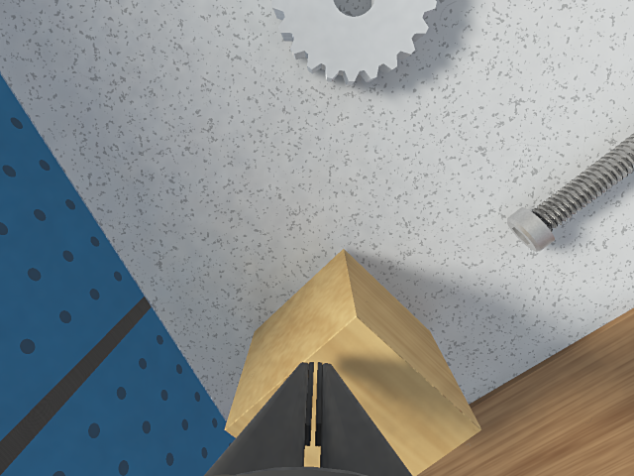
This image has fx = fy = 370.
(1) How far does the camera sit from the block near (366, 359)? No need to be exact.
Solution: Maybe 5 inches.
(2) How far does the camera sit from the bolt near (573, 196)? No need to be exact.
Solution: Maybe 6 inches.
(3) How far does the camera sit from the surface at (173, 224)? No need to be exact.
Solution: Maybe 6 inches.
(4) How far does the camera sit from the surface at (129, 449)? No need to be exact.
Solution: Maybe 15 inches.
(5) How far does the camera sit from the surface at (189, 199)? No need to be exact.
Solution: Maybe 6 inches.
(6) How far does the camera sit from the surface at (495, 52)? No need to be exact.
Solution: Maybe 6 inches.
